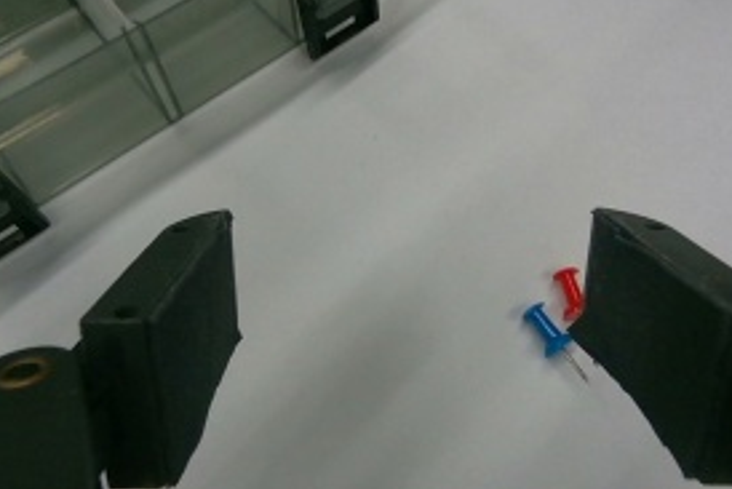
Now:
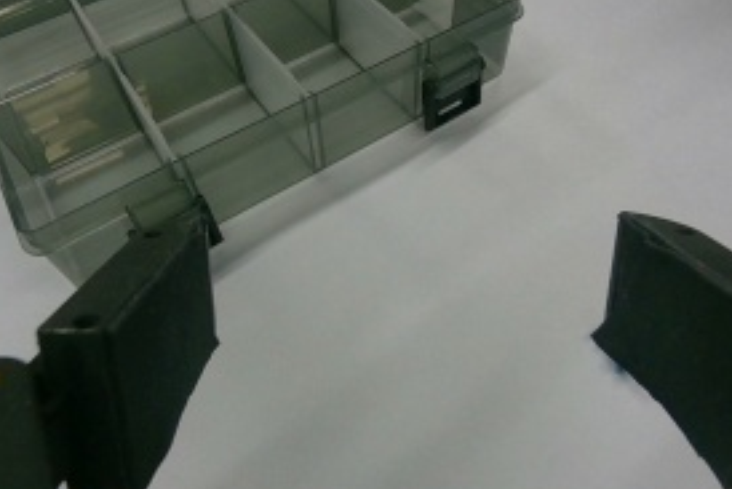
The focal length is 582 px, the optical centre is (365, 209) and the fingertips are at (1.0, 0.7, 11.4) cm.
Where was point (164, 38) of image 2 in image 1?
out of view
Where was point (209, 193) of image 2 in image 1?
[22, 167]
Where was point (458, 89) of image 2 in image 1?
[346, 4]
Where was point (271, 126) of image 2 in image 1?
[83, 74]
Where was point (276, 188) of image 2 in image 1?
[122, 148]
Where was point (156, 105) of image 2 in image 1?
out of view
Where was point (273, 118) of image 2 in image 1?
[82, 64]
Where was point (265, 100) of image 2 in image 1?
[102, 29]
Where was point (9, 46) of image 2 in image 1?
out of view
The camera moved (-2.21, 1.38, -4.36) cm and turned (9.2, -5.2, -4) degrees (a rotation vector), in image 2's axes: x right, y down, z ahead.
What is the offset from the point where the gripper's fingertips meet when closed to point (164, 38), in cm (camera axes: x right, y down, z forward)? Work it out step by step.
In image 1: out of view, so can't triangulate
Estimated depth ≈ 22.1 cm
Right of the camera = (x - centre x) × depth / focal length = (164 - 365) × 22.1 / 582 = -7.6 cm
Down from the camera = (y - centre y) × depth / focal length = (38 - 209) × 22.1 / 582 = -6.5 cm
From the fingertips = (right, down, depth) - fingertips = (-7.6, -6.5, 22.1) - (1.0, 0.7, 11.4) = (-8.6, -7.2, 10.7) cm
Would closing now pinch that exact spot? no
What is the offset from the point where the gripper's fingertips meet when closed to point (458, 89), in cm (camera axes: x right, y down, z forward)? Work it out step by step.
In image 1: (346, 4)
Lens distortion: small
With the camera's turn undone = (346, 4) rotated by (-9.2, 5.2, 4) degrees = (409, 105)
Parallax in x = 409 - 458 = -49 px
Pixels from centre = 409 - 365 = 44 px
Depth = (focal length × move right - pixels from centre × move ahead) / parallax = (582 × (-2.21) - 44 × (-4.36)) / (-49) = (-1286.22 - (-191.84)) / (-49) = -1094.38 / (-49) = 22.3 cm
Right of the camera = (x - centre x) × depth / focal length = (458 - 365) × 22.3 / 582 = 3.6 cm
Down from the camera = (y - centre y) × depth / focal length = (89 - 209) × 22.3 / 582 = -4.6 cm
From the fingertips = (right, down, depth) - fingertips = (3.6, -4.6, 22.3) - (1.0, 0.7, 11.4) = (2.6, -5.3, 10.9) cm
Would closing now pinch that exact spot? no
